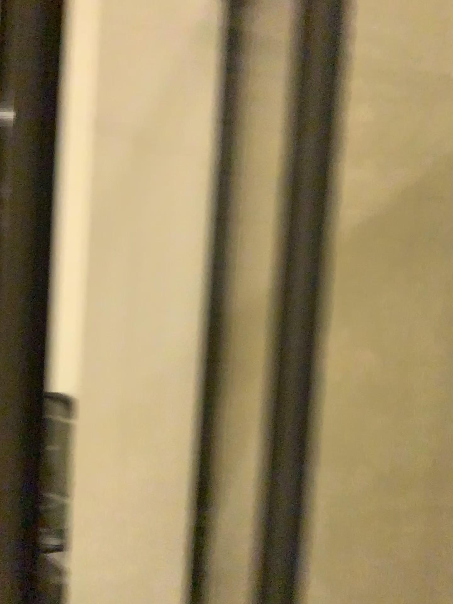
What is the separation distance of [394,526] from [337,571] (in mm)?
142

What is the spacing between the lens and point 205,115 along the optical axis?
138 centimetres

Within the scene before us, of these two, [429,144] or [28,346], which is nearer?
[28,346]

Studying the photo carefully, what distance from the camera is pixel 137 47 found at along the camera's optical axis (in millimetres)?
1496

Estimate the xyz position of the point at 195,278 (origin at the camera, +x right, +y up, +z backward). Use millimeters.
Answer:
(-84, 58, -1338)

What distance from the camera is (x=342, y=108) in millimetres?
722

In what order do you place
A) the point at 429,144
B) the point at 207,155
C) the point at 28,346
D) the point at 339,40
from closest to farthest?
the point at 339,40, the point at 28,346, the point at 429,144, the point at 207,155

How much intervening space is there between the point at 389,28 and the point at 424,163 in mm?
210

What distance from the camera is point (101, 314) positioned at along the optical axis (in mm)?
1514

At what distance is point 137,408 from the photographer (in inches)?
58.2

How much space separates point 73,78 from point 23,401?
1.99 meters

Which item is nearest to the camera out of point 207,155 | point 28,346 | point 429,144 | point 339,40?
point 339,40

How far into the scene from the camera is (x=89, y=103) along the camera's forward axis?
2.26 metres

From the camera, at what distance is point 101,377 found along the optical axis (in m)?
1.52

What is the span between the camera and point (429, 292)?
2.57ft

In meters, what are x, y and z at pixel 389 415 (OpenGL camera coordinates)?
(0.27, -0.20, -0.86)

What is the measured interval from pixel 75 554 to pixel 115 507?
0.72 ft

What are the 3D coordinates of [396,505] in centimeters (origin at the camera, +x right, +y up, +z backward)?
(30, -37, -91)

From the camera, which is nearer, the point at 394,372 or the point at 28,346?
the point at 28,346

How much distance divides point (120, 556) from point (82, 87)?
1915 mm

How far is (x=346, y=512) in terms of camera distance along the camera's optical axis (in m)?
0.96

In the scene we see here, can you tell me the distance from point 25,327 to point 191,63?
974 mm

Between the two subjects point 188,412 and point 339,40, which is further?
point 188,412
